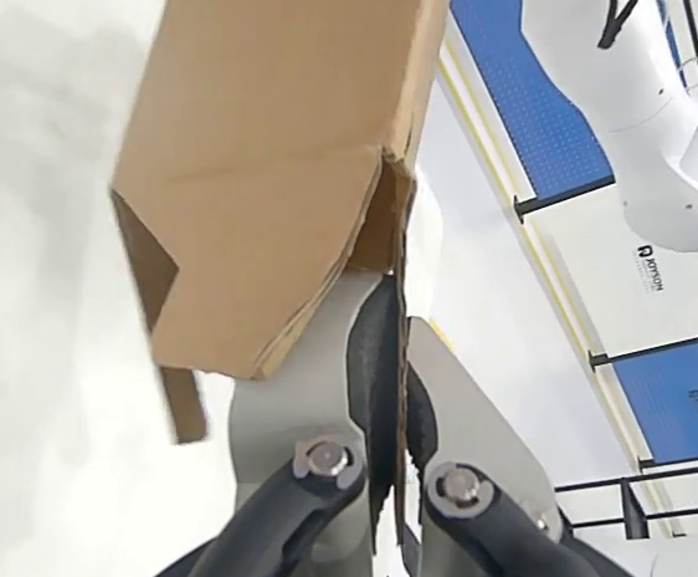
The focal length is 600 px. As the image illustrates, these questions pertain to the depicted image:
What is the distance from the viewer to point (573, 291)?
12.857ft

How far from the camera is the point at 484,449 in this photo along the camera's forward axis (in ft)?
0.308

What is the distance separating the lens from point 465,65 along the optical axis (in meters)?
3.172

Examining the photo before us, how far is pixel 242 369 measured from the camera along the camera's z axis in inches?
4.09

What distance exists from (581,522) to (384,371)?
293.4 cm

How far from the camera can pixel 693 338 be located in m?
3.849

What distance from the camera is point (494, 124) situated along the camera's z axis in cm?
333.3

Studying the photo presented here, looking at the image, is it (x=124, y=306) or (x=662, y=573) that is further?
(x=662, y=573)

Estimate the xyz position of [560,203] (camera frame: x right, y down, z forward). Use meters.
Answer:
(1.284, -0.518, 3.554)

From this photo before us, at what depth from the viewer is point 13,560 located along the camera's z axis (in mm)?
221

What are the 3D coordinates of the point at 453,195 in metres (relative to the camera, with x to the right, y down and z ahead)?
(0.483, -0.424, 2.741)

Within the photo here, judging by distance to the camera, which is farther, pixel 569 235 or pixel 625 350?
pixel 625 350

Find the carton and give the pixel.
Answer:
(296, 76)

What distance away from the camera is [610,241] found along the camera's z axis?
145.09 inches

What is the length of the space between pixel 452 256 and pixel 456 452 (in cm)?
243.3

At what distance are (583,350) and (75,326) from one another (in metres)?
4.087

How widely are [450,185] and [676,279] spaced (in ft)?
6.437

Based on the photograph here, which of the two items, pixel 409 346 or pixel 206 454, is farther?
pixel 206 454
